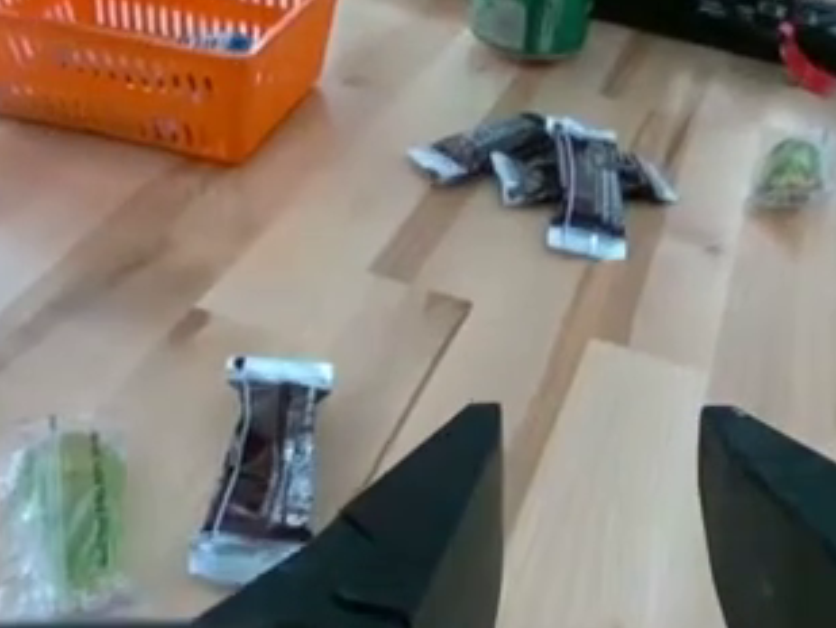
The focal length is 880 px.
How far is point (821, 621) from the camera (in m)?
0.073
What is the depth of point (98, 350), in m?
0.278
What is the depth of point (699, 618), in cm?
23.0
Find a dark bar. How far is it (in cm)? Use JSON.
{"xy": [269, 458], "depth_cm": 24.1}
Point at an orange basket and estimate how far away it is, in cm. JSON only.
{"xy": [114, 41], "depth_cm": 32.9}
